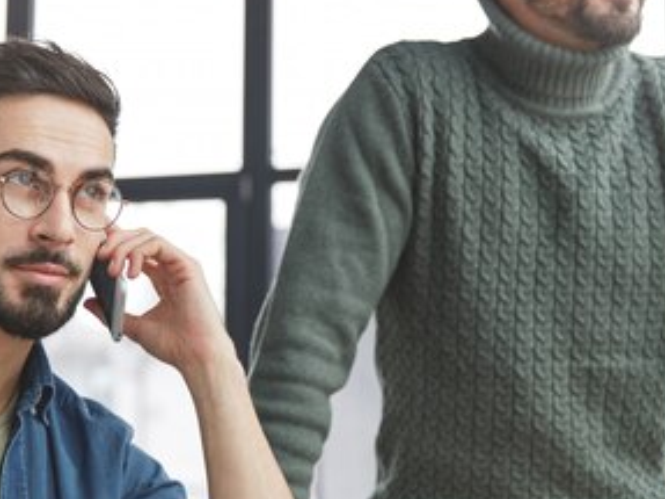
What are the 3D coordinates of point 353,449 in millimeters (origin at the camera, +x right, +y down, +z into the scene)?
(49, 467, 3741)

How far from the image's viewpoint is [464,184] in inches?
71.5

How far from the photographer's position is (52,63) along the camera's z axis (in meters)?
1.73

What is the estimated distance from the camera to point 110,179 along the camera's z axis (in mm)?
1680

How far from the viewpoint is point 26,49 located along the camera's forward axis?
1745 mm

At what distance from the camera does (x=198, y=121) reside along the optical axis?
391 cm

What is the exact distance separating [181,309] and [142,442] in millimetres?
2191

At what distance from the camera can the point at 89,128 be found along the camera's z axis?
1.70 meters

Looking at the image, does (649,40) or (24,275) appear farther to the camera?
(649,40)

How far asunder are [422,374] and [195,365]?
285 mm

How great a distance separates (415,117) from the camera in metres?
1.84

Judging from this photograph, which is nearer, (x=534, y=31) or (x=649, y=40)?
(x=534, y=31)

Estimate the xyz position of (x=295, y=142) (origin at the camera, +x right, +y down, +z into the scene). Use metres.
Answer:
(-0.09, -0.26, 3.85)

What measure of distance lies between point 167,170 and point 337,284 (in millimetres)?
2190

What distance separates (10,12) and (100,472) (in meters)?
2.57

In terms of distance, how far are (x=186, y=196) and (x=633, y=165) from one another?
2.17 metres

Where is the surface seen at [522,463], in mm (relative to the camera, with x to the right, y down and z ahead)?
(209, 235, 1761)

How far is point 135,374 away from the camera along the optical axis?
3.85 meters

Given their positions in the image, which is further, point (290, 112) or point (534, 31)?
point (290, 112)

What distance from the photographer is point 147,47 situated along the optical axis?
3999 millimetres

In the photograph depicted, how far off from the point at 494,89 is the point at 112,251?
0.51m
